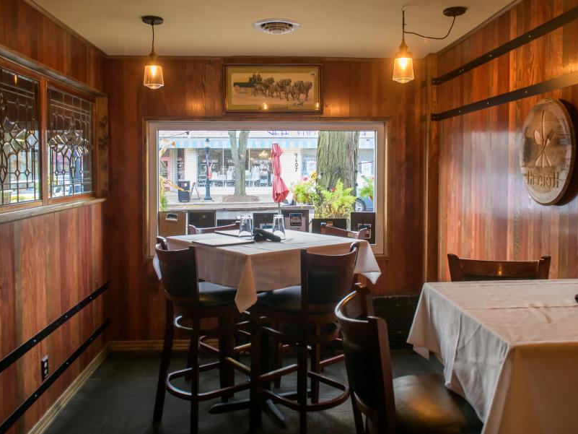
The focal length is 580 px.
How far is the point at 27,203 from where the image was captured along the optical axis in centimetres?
326

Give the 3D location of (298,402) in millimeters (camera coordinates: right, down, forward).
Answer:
(52, 1014, 3185)

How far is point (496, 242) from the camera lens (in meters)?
3.57

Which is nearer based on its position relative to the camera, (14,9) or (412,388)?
(412,388)

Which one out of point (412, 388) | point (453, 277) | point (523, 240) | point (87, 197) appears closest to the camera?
point (412, 388)

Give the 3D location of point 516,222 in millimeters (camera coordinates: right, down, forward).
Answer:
(1307, 33, 3333)

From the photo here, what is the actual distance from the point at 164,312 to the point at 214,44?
212cm

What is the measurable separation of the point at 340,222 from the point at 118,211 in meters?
1.80

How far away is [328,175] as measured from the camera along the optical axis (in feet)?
16.1

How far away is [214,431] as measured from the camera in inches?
127

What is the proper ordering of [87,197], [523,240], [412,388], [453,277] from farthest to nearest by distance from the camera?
[87,197], [523,240], [453,277], [412,388]

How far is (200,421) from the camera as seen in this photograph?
11.0 feet

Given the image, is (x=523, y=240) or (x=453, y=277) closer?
(x=453, y=277)

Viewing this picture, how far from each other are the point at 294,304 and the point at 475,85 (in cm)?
193

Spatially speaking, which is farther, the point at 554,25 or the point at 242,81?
the point at 242,81

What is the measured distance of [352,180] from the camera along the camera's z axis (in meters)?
4.88

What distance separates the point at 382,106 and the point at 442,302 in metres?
2.87

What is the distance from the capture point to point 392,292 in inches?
188

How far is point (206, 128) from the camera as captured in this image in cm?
472

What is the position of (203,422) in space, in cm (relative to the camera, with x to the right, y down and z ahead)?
(-49, 117, 334)

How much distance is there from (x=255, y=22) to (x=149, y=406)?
2.46 metres

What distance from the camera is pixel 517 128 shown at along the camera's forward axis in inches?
128

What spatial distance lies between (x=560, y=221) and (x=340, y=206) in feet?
7.33
